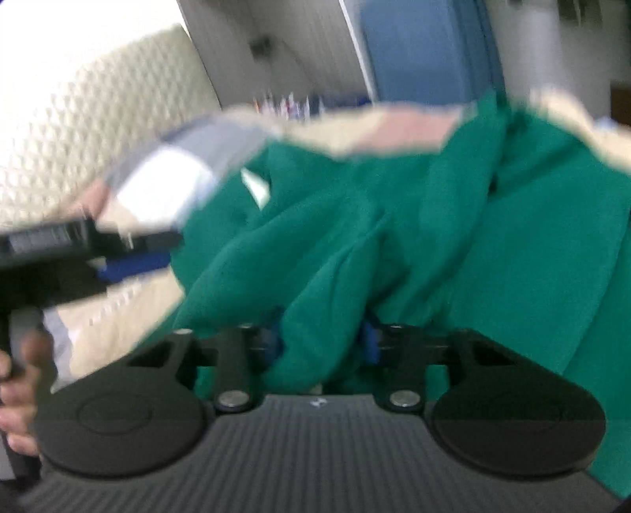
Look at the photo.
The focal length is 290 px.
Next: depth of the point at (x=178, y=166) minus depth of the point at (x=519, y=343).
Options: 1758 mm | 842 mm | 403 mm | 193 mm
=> 403 mm
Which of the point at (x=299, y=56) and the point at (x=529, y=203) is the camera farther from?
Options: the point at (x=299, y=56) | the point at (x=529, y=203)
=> the point at (x=299, y=56)
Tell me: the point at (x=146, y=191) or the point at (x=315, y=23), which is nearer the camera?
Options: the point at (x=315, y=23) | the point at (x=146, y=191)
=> the point at (x=146, y=191)
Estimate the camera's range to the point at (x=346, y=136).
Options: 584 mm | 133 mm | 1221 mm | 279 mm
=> 584 mm
